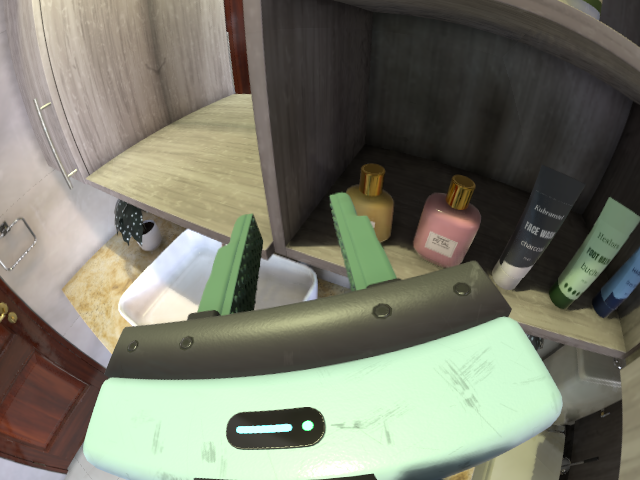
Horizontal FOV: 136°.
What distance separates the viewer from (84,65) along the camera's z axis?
336 millimetres

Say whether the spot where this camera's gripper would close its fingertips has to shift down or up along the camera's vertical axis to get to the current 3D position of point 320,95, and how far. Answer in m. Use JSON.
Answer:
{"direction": "up", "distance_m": 0.142}

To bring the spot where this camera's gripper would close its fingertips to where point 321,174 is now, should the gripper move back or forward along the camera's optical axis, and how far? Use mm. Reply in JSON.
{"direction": "forward", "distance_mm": 180}

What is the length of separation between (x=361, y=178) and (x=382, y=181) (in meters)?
0.02

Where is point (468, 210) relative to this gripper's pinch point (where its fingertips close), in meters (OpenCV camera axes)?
(0.156, -0.016, 0.078)

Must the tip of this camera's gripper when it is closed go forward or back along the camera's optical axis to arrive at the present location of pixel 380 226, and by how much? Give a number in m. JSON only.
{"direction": "forward", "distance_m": 0.124}

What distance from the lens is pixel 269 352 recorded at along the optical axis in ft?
0.18

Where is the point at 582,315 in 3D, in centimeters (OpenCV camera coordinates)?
(31.8, 9.1, 20.7)

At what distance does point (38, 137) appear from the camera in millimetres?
503

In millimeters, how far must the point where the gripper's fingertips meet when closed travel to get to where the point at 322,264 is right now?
142

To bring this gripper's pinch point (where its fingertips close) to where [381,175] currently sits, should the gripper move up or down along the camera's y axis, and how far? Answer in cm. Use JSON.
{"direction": "up", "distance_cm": 4.9}

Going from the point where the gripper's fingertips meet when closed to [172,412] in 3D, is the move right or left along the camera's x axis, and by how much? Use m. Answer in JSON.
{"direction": "left", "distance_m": 0.018}

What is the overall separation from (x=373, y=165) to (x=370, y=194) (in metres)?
0.03

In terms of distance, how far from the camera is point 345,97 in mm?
325

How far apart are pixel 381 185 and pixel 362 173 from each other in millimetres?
22

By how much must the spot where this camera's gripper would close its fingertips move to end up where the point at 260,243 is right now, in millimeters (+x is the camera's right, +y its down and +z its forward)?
(-19, 14, -2)

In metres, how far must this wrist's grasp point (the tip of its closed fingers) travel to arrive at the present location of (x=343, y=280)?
0.68

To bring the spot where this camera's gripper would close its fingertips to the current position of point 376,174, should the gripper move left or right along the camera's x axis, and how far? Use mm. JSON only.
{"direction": "right", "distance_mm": 67}

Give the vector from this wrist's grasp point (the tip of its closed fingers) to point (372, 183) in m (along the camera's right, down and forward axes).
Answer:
(0.064, -0.042, 0.098)

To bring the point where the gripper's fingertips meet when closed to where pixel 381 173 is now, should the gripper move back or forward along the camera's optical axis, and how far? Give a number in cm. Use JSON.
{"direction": "forward", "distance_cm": 9.4}
